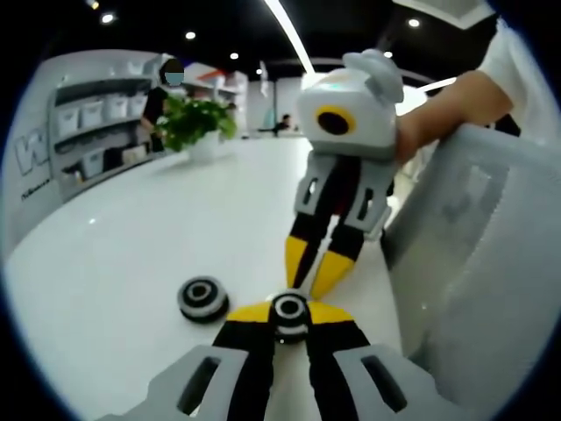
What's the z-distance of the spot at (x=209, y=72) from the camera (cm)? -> 277.9 cm
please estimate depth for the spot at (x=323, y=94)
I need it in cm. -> 9.8 cm
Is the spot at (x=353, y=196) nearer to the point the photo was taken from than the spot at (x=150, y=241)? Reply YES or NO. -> YES
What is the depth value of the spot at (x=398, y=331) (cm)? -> 11.1 cm
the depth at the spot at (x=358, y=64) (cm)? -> 9.2 cm
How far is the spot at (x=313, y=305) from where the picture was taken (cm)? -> 10.7 cm
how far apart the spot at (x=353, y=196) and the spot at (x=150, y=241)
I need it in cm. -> 26.6 cm
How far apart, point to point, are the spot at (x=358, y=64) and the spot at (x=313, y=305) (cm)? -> 16.9 cm
